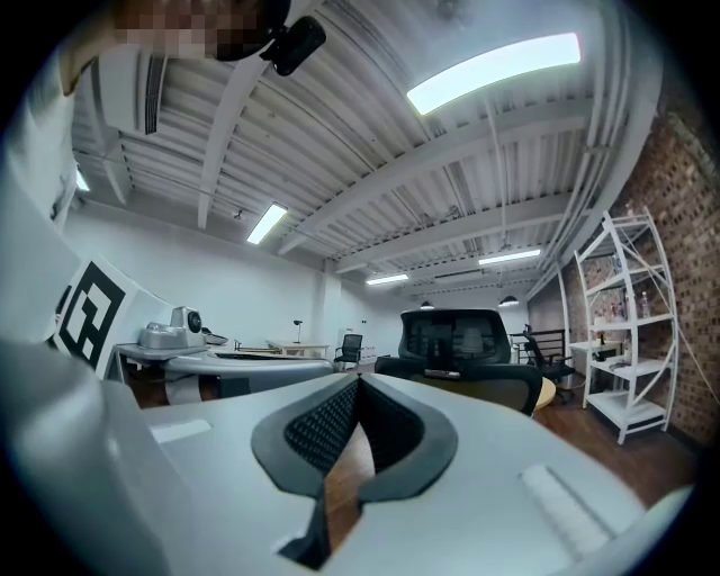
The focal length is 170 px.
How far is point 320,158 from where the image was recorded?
172.0cm

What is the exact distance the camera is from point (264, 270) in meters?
3.291

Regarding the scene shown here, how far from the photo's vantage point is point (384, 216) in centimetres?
279.6

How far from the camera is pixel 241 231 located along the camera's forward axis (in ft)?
9.615

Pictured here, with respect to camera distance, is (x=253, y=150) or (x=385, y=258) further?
(x=385, y=258)

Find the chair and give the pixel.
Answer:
(455, 349)

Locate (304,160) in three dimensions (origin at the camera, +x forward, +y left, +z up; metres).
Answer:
(1.733, 0.701, 1.550)

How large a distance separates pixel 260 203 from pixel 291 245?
103.6cm

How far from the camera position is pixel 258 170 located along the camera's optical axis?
1788 mm

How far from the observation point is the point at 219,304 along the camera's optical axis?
2.610 meters

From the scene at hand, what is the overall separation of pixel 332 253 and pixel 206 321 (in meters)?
3.105

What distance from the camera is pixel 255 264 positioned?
3.153m

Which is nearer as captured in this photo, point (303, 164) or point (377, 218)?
point (303, 164)

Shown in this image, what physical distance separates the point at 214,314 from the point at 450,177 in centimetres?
437.5

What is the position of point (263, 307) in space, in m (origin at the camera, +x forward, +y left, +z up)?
(3.222, 2.026, -0.420)

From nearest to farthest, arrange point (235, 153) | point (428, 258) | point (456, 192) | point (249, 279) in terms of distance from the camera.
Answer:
point (235, 153)
point (456, 192)
point (249, 279)
point (428, 258)

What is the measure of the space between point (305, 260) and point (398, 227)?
2.326 meters

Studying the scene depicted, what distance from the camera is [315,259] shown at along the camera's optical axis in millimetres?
4221
